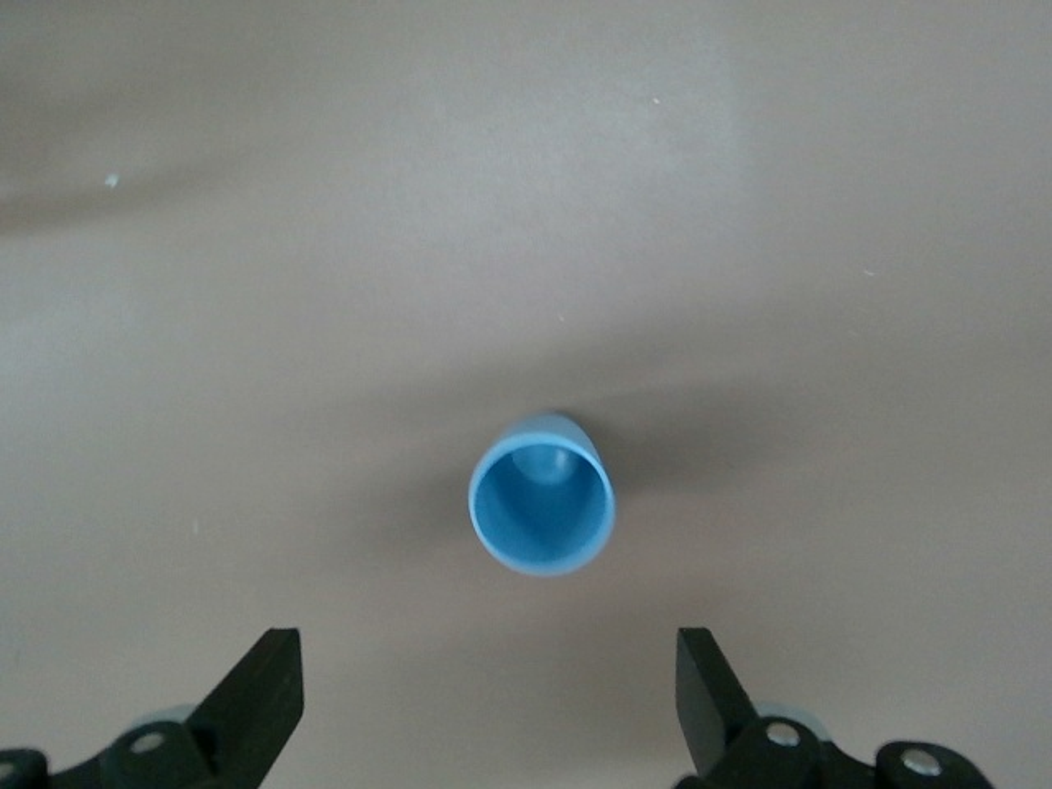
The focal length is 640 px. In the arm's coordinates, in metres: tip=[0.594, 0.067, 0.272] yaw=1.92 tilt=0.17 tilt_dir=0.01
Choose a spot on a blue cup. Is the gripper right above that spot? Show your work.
Blue cup: at (538, 492)
Where the gripper would land: (538, 392)
Gap right in the picture ≈ -0.001 m
Gap up in the picture ≈ -0.068 m
Picture right, in the arm's axes = (cos(yaw), sin(yaw)) = (cos(1.92), sin(1.92)) = (-0.342, 0.940)
Picture up, in the arm's axes = (-sin(yaw), cos(yaw)) = (-0.940, -0.342)
Move = gap right × picture right + gap up × picture up = -0.001 × (-0.342, 0.940) + (-0.068) × (-0.940, -0.342) = (0.064, 0.022) m
Target = tip + move = (0.594, 0.067) + (0.064, 0.022) = (0.658, 0.089) m
Length of the move = √(0.064² + 0.022²) = 0.068 m
Lined up (within 0.02 m)? 0.068 ≥ 0.02, so no
